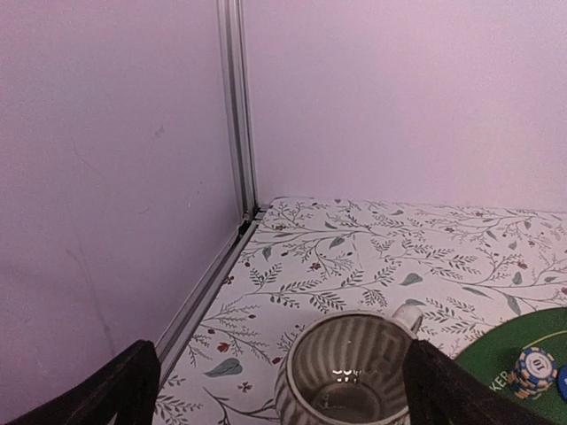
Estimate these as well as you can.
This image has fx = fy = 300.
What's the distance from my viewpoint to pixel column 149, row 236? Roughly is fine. 306 mm
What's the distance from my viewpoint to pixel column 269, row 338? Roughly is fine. 267 mm
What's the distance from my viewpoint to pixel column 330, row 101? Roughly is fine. 452 mm
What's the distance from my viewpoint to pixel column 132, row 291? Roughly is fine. 276 mm
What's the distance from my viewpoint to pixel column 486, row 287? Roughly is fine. 290 mm
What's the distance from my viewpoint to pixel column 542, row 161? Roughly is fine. 393 mm
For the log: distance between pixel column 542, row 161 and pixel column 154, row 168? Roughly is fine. 610 mm
